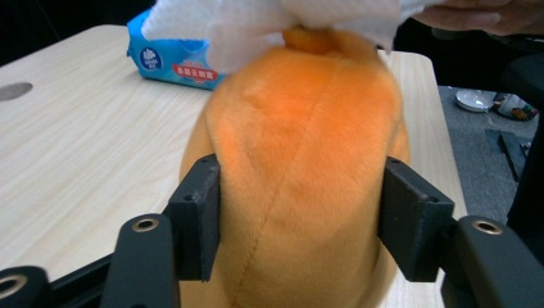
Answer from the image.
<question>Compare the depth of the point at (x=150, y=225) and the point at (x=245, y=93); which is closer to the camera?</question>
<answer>Between the point at (x=150, y=225) and the point at (x=245, y=93), the lens is nearest to the point at (x=150, y=225).</answer>
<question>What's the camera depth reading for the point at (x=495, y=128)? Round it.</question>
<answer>From the viewpoint of this photo, the point at (x=495, y=128) is 1.28m away.</answer>
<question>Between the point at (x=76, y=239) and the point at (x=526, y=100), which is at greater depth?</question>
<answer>Between the point at (x=76, y=239) and the point at (x=526, y=100), the object deeper in the scene is the point at (x=526, y=100).</answer>
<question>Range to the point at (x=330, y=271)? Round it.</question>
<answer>The estimated depth of the point at (x=330, y=271) from the camera is 0.08m.</answer>
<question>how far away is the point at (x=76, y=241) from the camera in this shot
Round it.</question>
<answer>The estimated depth of the point at (x=76, y=241) from the camera is 0.19m.</answer>
